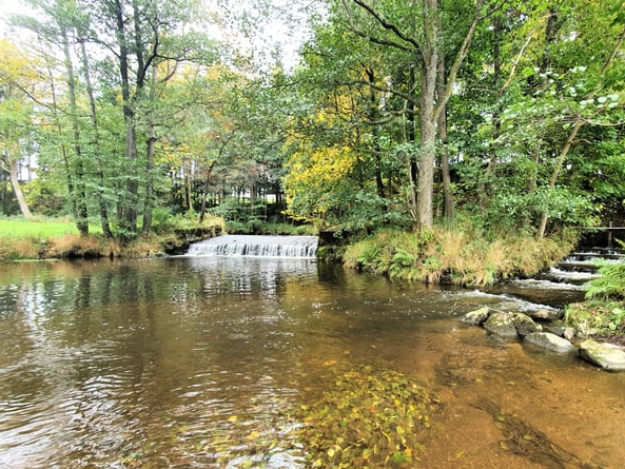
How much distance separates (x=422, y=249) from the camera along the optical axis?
9230mm

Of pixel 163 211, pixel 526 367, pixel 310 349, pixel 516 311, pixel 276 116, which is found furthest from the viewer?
pixel 163 211

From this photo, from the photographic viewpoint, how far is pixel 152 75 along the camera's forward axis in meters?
18.4

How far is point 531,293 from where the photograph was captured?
6.86 meters

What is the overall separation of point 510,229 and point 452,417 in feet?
29.2

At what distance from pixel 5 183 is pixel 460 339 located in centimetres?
3976

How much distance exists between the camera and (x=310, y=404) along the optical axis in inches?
116

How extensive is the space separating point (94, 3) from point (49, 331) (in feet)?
51.4

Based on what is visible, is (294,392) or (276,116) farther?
(276,116)

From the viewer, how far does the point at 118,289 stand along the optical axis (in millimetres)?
8621

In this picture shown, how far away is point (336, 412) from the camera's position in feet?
9.11

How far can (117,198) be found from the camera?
14672 millimetres

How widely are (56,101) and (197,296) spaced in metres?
17.2

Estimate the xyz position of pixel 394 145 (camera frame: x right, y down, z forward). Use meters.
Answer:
(2.41, -2.57, 9.13)

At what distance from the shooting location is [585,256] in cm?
969

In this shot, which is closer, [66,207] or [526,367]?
[526,367]

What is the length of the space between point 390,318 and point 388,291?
2.26m

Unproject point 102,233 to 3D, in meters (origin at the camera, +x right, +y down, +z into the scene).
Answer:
(-10.07, -0.06, 15.89)

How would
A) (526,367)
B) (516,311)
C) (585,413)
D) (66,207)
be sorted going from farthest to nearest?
(66,207) → (516,311) → (526,367) → (585,413)

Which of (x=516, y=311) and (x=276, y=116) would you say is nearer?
(x=516, y=311)

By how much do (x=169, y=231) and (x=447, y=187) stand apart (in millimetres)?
14848

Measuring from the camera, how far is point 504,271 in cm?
827

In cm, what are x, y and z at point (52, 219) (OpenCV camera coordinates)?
(-1929, -111, 2466)
